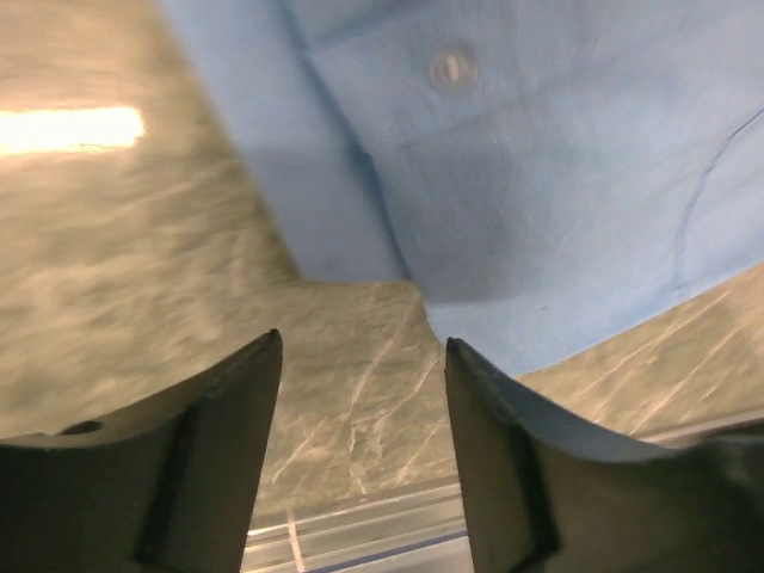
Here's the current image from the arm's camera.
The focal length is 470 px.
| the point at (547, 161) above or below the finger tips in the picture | above |
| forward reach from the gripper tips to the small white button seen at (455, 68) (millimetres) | 54 |
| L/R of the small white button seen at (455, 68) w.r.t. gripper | right |
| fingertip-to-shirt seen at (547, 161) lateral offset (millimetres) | right: 61 |
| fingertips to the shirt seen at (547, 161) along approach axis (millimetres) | 50 |
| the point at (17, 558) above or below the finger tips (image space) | below |
